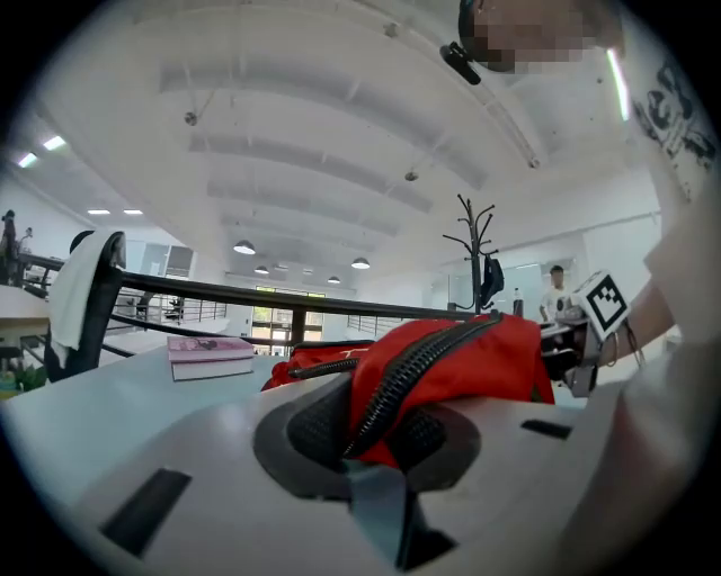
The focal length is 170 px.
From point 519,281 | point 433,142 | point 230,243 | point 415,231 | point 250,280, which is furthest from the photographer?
point 250,280

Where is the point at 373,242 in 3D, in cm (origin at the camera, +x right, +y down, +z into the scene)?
(39.8, -159.8, 592.2)

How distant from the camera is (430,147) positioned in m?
2.249

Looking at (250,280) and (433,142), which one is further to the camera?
(250,280)

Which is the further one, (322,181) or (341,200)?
(341,200)

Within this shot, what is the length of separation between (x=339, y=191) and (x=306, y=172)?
895mm

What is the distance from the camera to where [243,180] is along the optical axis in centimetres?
319.8

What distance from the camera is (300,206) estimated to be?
13.918ft

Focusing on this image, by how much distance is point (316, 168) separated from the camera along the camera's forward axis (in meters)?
2.946

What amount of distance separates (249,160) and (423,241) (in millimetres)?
4681

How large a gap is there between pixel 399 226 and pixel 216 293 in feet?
16.989

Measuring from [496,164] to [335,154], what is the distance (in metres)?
2.989

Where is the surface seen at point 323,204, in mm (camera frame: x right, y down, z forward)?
(-1038, -2253, 4271)

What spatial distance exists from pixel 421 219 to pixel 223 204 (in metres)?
5.686

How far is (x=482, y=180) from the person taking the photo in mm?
2644

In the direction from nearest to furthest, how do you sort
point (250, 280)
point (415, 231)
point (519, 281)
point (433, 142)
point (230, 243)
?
point (433, 142)
point (519, 281)
point (415, 231)
point (230, 243)
point (250, 280)

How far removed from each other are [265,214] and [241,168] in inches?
64.48

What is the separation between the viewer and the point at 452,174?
2.811m

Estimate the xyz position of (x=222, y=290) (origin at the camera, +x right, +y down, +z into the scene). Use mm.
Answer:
(-639, 17, 649)

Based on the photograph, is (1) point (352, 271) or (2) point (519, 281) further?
(1) point (352, 271)

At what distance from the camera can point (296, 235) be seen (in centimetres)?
536.2

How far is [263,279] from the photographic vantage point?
6.864 metres

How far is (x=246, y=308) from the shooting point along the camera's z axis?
23.117 ft
